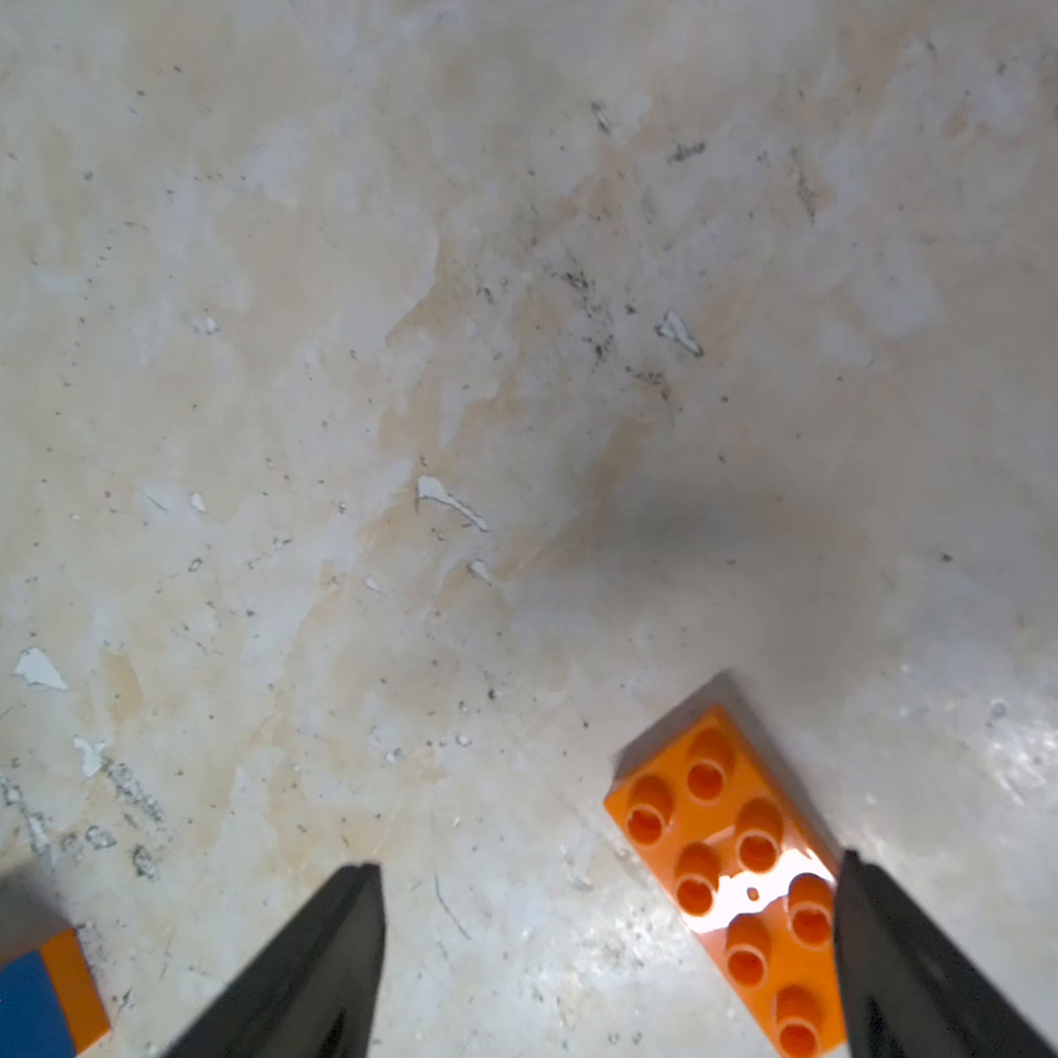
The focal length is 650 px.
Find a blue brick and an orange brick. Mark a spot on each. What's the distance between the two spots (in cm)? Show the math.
Blue brick: pixel (9, 1007), depth ≈ 17.5 cm
Orange brick: pixel (704, 814), depth ≈ 13.5 cm
Offset across the image ≈ 19.2 cm
Depth offset = 17.5 − 13.5 = 4.0 cm
Distance = √(offset across the image² + depth offset²) = √(19.2² + 4.0²) = 19.6 cm
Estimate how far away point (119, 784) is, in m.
0.192
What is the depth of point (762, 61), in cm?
12.9
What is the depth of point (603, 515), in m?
0.146
